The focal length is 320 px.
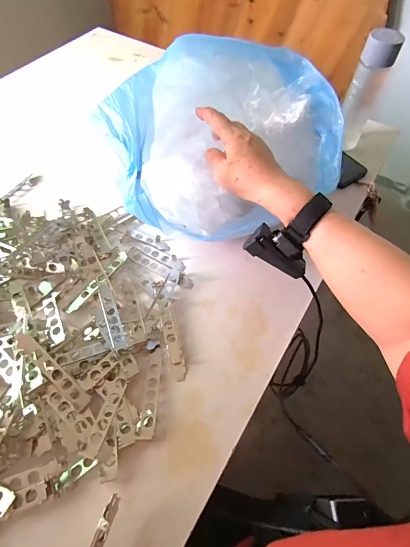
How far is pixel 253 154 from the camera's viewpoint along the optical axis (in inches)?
14.99

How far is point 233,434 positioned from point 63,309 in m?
0.30

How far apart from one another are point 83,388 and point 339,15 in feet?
4.69

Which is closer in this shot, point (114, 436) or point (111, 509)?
point (111, 509)

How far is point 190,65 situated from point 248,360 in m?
0.41

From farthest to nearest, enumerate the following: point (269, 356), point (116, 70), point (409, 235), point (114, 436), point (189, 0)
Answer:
1. point (409, 235)
2. point (189, 0)
3. point (116, 70)
4. point (269, 356)
5. point (114, 436)

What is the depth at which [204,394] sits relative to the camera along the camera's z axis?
0.41 metres

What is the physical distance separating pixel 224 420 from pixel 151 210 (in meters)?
0.28

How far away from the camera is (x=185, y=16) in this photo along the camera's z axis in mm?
1281

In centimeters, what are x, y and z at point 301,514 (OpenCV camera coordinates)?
(11.4, 28.5, 37.5)

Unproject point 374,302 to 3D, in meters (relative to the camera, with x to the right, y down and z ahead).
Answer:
(0.179, 0.030, 0.333)

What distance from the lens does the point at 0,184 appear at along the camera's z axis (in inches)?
23.99

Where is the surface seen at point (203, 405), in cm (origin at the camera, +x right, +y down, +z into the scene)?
(-0.2, 16.8, 40.5)

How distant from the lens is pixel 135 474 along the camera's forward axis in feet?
1.18

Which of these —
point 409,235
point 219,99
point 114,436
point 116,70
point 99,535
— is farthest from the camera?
point 409,235

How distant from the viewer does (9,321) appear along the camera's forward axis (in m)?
0.46

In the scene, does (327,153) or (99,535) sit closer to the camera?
(99,535)

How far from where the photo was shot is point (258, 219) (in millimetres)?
431

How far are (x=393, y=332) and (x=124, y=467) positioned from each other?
33.1cm

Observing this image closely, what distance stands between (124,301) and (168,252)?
0.11 m

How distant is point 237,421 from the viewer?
1.289 feet

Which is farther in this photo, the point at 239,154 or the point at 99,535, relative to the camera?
the point at 239,154

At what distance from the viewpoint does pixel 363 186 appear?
604 millimetres
